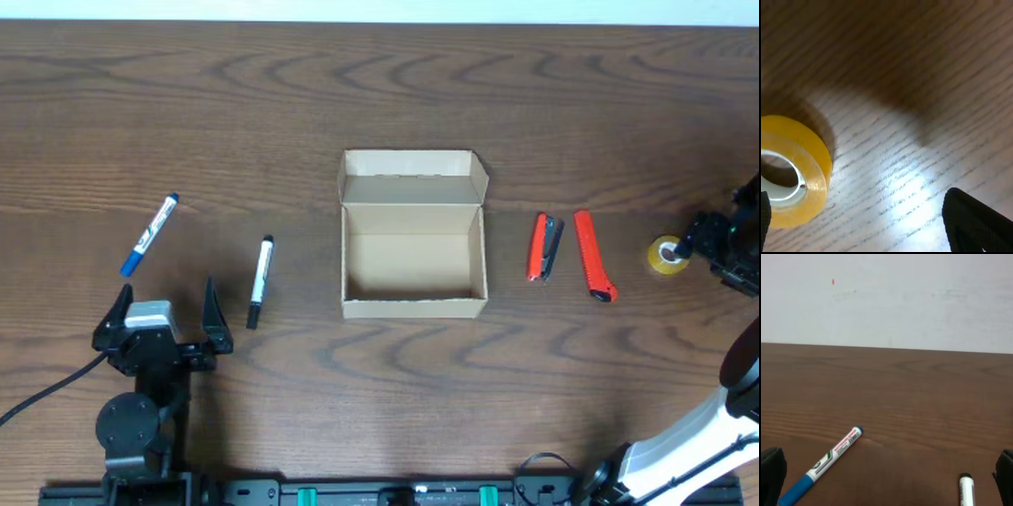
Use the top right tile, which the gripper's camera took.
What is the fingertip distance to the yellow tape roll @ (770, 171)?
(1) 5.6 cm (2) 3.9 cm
1
